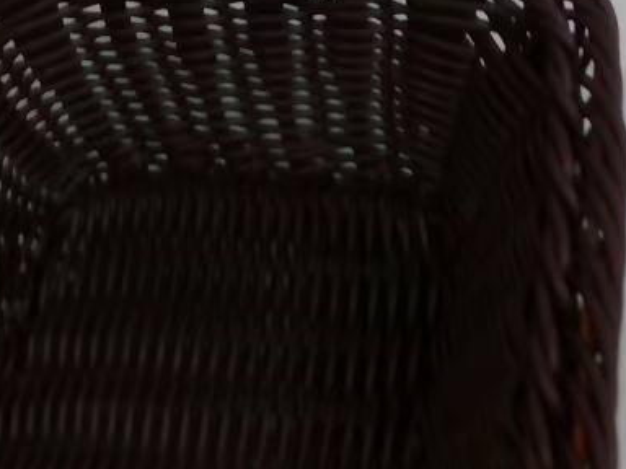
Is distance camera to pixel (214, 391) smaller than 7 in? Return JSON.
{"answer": false}

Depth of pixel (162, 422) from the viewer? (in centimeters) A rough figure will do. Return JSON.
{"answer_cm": 31}

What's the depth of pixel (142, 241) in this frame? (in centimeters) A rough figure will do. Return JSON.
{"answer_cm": 35}

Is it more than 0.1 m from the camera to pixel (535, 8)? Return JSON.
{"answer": true}

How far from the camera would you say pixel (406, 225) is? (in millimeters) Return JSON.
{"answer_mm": 335}

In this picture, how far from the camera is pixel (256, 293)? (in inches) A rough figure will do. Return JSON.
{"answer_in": 13}

